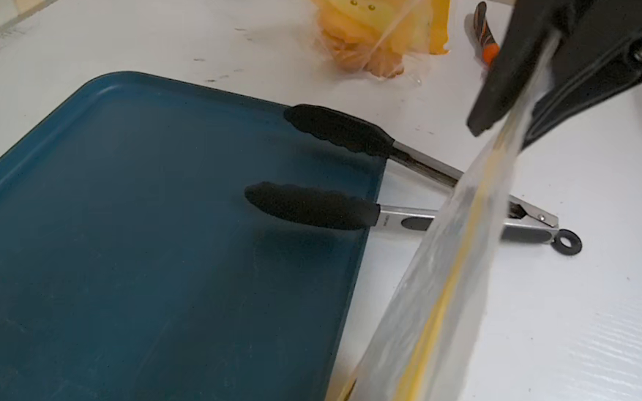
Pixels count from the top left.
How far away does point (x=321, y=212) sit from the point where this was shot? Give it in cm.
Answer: approx. 34.2 centimeters
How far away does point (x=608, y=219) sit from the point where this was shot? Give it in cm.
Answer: approx. 37.9 centimeters
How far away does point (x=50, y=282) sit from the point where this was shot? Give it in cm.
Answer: approx. 32.6 centimeters
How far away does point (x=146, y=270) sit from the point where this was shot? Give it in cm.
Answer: approx. 33.3 centimeters
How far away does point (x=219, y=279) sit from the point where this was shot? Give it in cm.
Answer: approx. 32.9 centimeters
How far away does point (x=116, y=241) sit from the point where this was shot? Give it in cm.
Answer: approx. 34.7 centimeters
